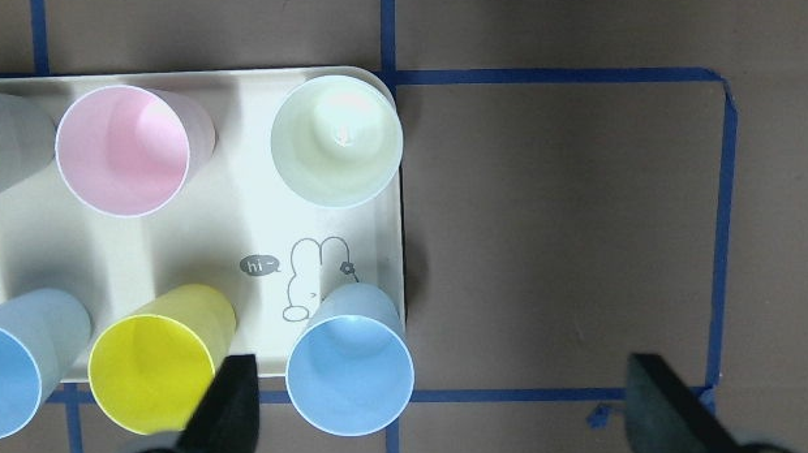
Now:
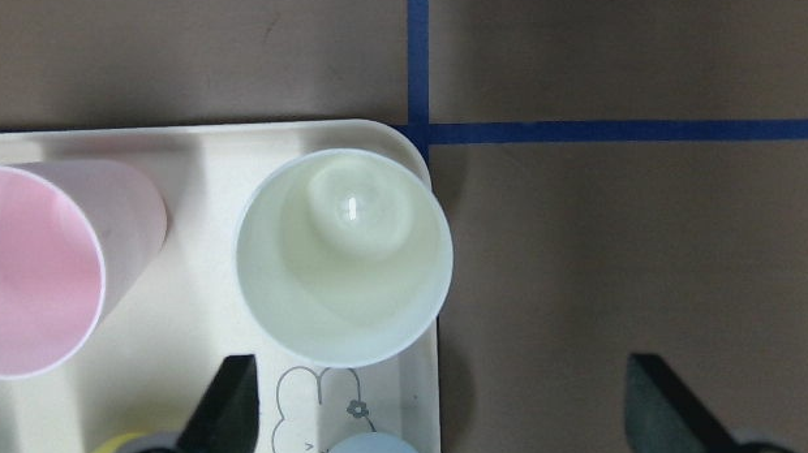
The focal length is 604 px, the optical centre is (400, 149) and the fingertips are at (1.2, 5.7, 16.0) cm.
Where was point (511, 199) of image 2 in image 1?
[453, 123]
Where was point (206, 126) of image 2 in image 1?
[243, 71]
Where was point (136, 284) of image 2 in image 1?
[194, 179]
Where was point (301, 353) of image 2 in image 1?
[310, 203]
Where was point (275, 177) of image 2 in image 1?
[293, 96]
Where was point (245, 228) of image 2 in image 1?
[274, 128]
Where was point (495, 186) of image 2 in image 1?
[442, 114]
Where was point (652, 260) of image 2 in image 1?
[551, 165]
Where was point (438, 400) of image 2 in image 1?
[402, 260]
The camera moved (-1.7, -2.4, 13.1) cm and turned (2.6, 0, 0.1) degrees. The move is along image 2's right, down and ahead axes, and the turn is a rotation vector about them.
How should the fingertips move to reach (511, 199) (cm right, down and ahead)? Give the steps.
In image 1: (453, 123)
Lens distortion: small
With the camera's turn undone = (453, 123) rotated by (-2.6, 0, -0.1) degrees = (453, 150)
Parallax in x = 453 - 511 = -58 px
Pixels from centre = 453 - 400 = 53 px
Depth = (focal length * move right - pixels from centre * move ahead) / parallax = (604 * (-1.7) - 53 * 13.1) / (-58) = (-1026.8 - 694.3) / (-58) = -1721.1 / (-58) = 29.7 cm
Right of the camera = (x - centre x) * depth / focal length = (511 - 400) * 29.7 / 604 = 5.5 cm
Down from the camera = (y - centre y) * depth / focal length = (199 - 149) * 29.7 / 604 = 2.5 cm
Offset = (right, down, depth) - fingertips = (5.5, 2.5, 29.7) - (1.2, 5.7, 16.0) = (4.3, -3.2, 13.7) cm
Between the fingers? no
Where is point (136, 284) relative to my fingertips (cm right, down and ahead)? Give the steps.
In image 1: (194, 179)
Lens distortion: small
With the camera's turn undone = (194, 179) rotated by (-2.6, 0, -0.1) degrees = (193, 207)
Parallax in y = 207 - 284 = -77 px
Pixels from centre = 207 - 149 = 58 px
Depth = (focal length * move down - pixels from centre * move ahead) / parallax = (604 * (-2.4) - 58 * 13.1) / (-77) = (-1449.6 - 759.8) / (-77) = -2209.4 / (-77) = 28.7 cm
Right of the camera = (x - centre x) * depth / focal length = (136 - 400) * 28.7 / 604 = -12.5 cm
Down from the camera = (y - centre y) * depth / focal length = (284 - 149) * 28.7 / 604 = 6.4 cm
Offset = (right, down, depth) - fingertips = (-12.5, 6.4, 28.7) - (1.2, 5.7, 16.0) = (-13.7, 0.7, 12.7) cm
Between the fingers? no
